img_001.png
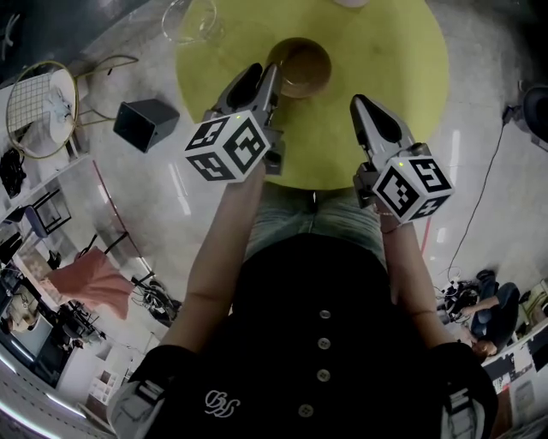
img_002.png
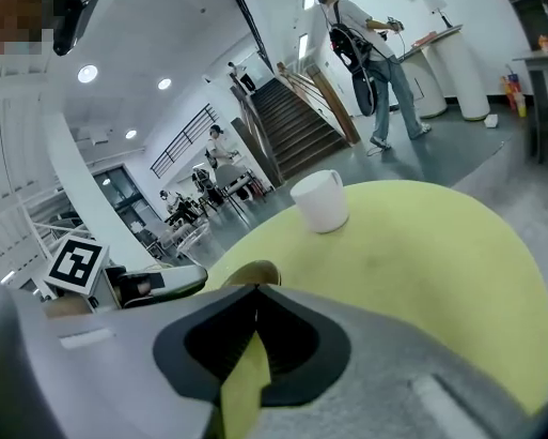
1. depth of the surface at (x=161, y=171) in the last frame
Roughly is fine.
I'd say 573 cm.
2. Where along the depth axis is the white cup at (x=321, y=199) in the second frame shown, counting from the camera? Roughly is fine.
Close to 26 cm.
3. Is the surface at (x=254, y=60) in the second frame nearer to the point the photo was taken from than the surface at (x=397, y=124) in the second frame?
nope
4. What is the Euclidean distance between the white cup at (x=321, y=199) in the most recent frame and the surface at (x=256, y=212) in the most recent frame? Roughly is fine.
Somewhere around 197 cm.
